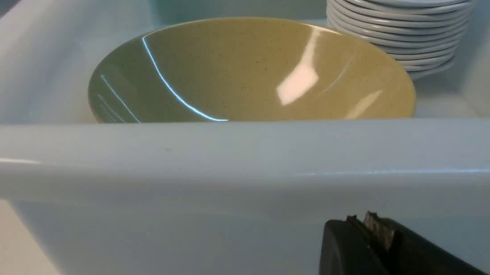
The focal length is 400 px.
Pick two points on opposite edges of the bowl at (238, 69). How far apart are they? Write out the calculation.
Actual size ≈ 21.0 cm
Edge pixels: (94, 71), (403, 67)
Apparent size = √((403 − 94)² + (71 − 67)²) = 309 px
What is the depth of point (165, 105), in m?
0.32
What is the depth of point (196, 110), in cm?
34.0
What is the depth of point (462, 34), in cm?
37.7
